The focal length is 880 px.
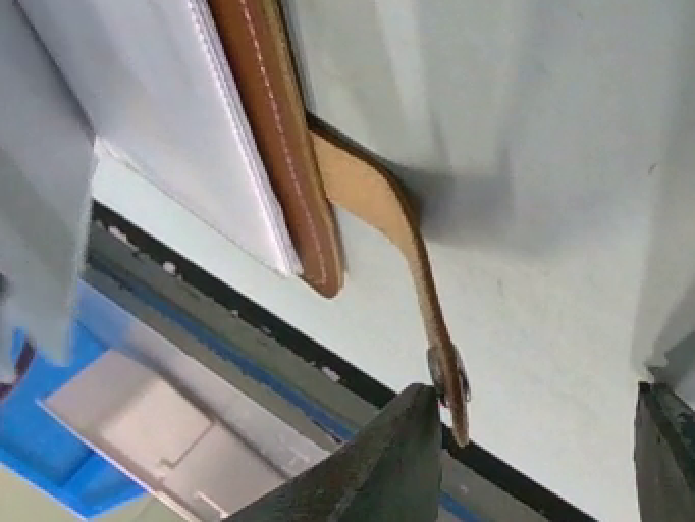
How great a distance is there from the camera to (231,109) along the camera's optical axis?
0.145 m

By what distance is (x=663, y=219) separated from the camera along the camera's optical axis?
0.336 feet

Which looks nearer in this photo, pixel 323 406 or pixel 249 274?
pixel 249 274

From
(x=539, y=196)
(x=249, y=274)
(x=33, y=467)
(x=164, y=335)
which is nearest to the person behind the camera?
(x=539, y=196)

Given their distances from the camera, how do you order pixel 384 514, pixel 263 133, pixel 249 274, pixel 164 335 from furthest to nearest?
pixel 164 335 > pixel 249 274 > pixel 263 133 > pixel 384 514

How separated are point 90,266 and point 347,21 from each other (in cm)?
32.8

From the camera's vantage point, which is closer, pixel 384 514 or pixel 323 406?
pixel 384 514

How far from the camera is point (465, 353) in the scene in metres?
0.190

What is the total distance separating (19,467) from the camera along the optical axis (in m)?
0.742

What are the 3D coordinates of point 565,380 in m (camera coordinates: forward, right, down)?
(0.164, 0.042, 0.023)

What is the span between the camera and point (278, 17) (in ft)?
0.416

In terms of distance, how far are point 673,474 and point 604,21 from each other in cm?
5.2

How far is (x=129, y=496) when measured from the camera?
0.781 metres

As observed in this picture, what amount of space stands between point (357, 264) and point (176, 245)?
0.123 metres

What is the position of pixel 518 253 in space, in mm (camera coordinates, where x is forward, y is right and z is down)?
(137, 27, -1)

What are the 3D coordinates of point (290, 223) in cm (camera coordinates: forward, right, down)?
(17.8, -1.0, -0.7)

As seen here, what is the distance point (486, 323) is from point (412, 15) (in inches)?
3.04

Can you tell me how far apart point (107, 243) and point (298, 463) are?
234 mm

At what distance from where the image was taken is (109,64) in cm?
16.8

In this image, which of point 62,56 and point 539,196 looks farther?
point 62,56

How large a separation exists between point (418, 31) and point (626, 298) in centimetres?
4.8

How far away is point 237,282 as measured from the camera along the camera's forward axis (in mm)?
285

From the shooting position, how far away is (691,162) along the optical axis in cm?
9.0
